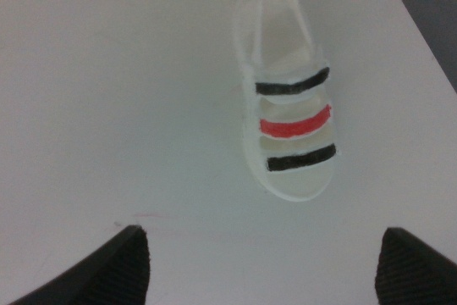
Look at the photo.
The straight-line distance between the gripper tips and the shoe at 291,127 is 4.8in.
